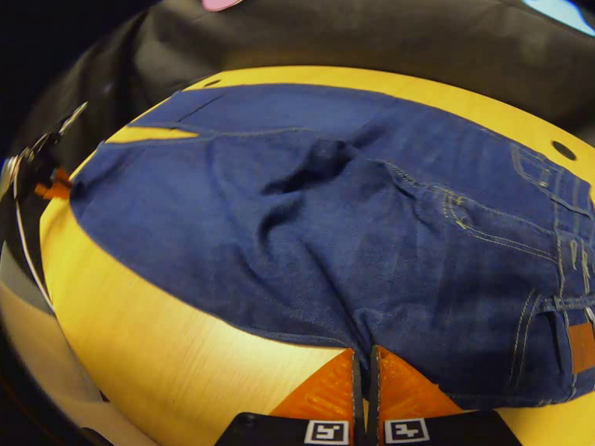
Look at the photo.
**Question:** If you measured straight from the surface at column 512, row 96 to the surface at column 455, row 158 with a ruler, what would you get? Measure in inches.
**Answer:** 14.9 in

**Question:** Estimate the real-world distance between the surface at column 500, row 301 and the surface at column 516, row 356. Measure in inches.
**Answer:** 1.9 in

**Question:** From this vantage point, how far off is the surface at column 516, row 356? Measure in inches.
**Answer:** 3.6 in

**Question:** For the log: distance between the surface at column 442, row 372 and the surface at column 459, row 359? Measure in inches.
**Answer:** 0.6 in

